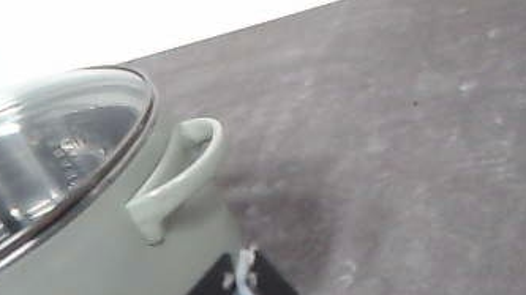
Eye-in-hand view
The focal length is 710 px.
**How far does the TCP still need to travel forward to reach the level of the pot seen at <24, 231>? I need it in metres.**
0.145 m

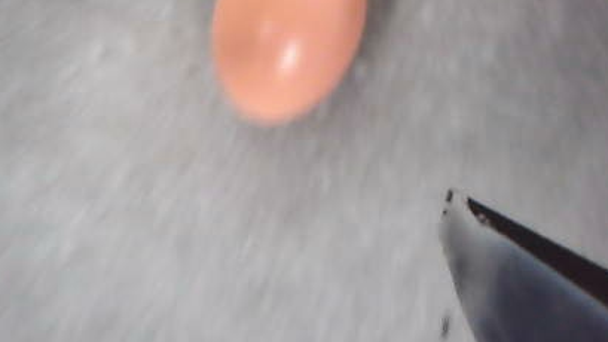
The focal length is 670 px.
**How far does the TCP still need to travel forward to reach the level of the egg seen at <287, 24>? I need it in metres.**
0.062 m

